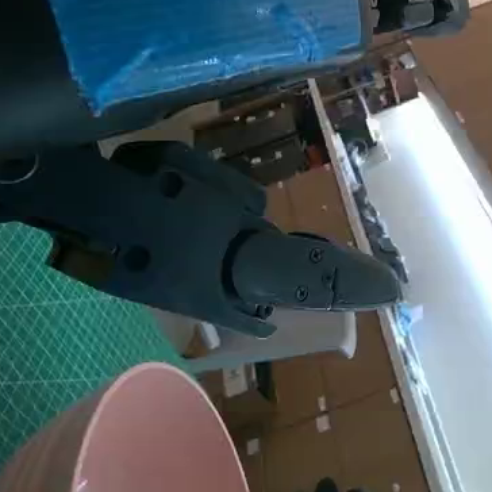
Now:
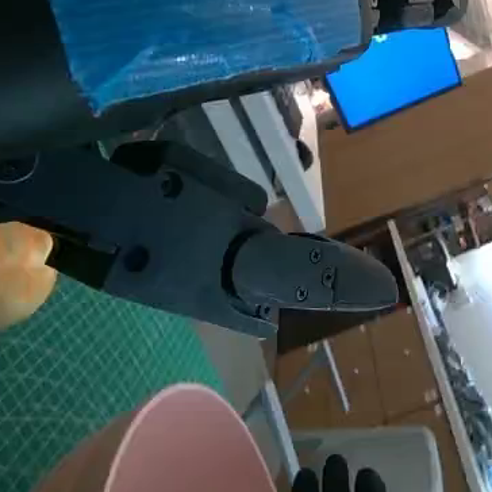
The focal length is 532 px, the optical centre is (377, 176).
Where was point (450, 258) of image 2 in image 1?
[370, 116]
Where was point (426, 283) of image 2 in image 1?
[345, 140]
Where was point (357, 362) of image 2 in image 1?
[275, 218]
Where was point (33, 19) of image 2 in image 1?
on the gripper
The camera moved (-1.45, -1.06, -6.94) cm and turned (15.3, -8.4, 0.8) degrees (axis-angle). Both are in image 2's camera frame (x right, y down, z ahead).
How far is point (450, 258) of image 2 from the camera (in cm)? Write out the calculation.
Match in image 1: (370, 116)
Lens distortion: small
Without the rotation = (370, 116) rotated by (-15.3, 8.4, -0.8) degrees = (449, 259)
Disparity in x = 449 - 450 = -1 px, too small to triangulate
Depth by eye ~ 368.5 cm
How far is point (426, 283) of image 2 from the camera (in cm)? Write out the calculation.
Match in image 1: (345, 140)
Lens distortion: small
Without the rotation = (345, 140) rotated by (-15.3, 8.4, -0.8) degrees = (424, 284)
Disparity in x = 424 - 426 = -2 px, too small to triangulate
Depth by eye ~ 337.7 cm
